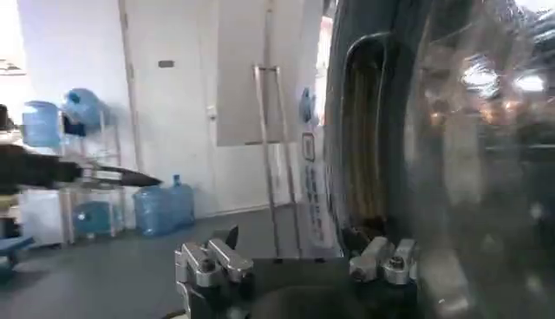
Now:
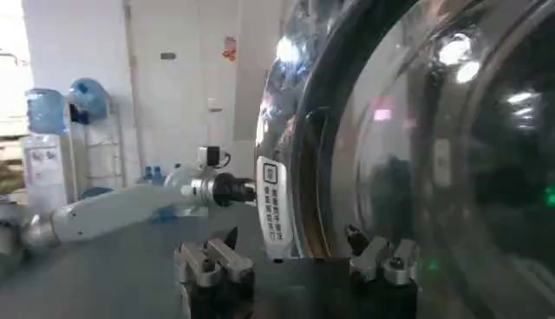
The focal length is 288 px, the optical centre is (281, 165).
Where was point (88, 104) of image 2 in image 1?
[82, 115]
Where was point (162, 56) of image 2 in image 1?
[160, 64]
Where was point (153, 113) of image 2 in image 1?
[151, 122]
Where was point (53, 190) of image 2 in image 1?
[46, 205]
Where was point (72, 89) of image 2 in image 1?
[65, 100]
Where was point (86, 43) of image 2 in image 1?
[82, 54]
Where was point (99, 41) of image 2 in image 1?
[95, 51]
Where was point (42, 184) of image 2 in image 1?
[36, 199]
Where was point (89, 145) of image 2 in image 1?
[85, 157]
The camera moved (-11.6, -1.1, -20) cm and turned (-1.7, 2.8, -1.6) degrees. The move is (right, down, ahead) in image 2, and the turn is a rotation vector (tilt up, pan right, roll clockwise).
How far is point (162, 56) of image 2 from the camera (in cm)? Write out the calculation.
Same point in image 1: (160, 64)
Lens distortion: small
Without the rotation = (160, 64) rotated by (1.7, -2.8, 1.6) degrees = (145, 48)
Disparity in x = 145 - 162 = -17 px
Pixels from centre = 145 - 281 = -136 px
Depth = (focal length * move right - pixels from centre * move ahead) / disparity = (288 * (-11.6) - (-136) * (-20)) / (-17) = (-3340.8 - 2720) / (-17) = -6060.8 / (-17) = 356.5 cm
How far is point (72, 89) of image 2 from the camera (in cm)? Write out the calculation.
Same point in image 1: (65, 100)
Lens distortion: small
Without the rotation = (65, 100) rotated by (1.7, -2.8, 1.6) degrees = (42, 82)
Disparity in x = 42 - 72 = -30 px
Pixels from centre = 42 - 281 = -239 px
Depth = (focal length * move right - pixels from centre * move ahead) / disparity = (288 * (-11.6) - (-239) * (-20)) / (-30) = (-3340.8 - 4780) / (-30) = -8120.8 / (-30) = 270.7 cm
